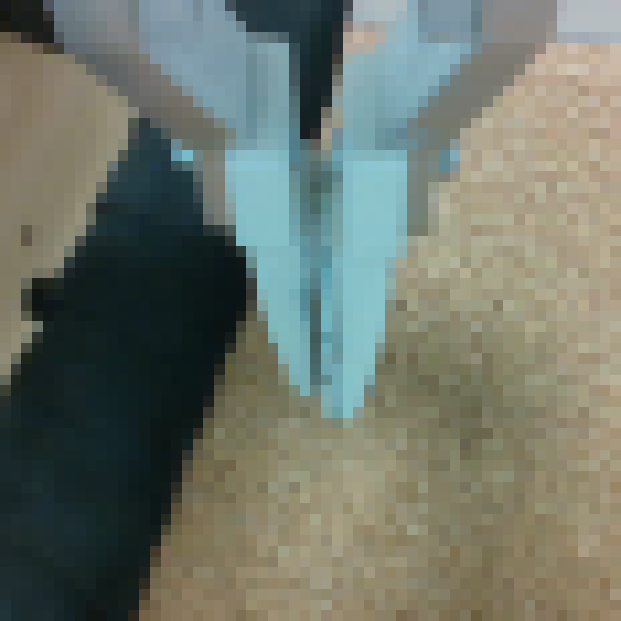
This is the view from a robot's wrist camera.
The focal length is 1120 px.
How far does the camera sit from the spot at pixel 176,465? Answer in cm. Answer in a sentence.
The distance between the lens and the spot at pixel 176,465 is 16.9 centimeters.

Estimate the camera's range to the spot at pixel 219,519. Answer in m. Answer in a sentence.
The camera is separated from the spot at pixel 219,519 by 0.330 meters.

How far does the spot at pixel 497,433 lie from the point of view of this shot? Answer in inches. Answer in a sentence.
The spot at pixel 497,433 appears at a camera distance of 13.1 inches.

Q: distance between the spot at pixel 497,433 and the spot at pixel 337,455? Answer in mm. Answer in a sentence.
The distance from the spot at pixel 497,433 to the spot at pixel 337,455 is 48 millimeters.

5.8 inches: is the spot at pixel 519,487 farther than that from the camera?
Yes

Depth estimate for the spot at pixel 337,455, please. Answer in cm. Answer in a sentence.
The range from the camera to the spot at pixel 337,455 is 33.7 centimeters.

